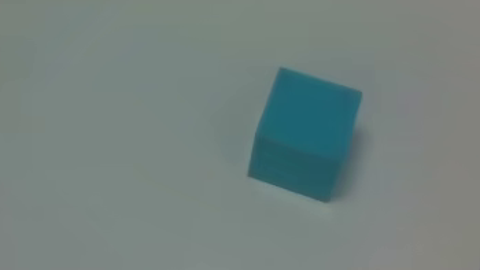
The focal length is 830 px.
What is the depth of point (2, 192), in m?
0.426
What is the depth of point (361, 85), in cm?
47.2
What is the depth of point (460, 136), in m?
0.450
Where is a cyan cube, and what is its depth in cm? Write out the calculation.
Location: (307, 121)
Edge pixels: (287, 187), (323, 79)
Size in the image = √((323 − 287)² + (187 − 79)²) = 114 px
Real size ≈ 5.7 cm
Depth = focal length × real size ÷ size in the image = 830 × 5.7 ÷ 114 = 41.5 cm
